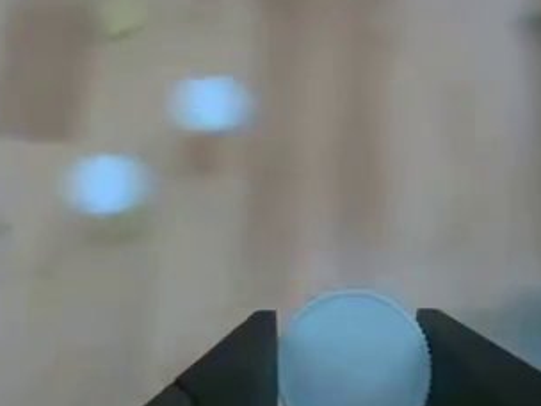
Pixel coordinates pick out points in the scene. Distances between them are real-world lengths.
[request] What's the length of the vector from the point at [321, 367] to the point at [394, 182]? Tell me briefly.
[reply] Around 245 mm, point to point.
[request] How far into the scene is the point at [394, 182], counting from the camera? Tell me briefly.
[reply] Close to 326 mm.
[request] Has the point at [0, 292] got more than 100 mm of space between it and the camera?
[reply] Yes
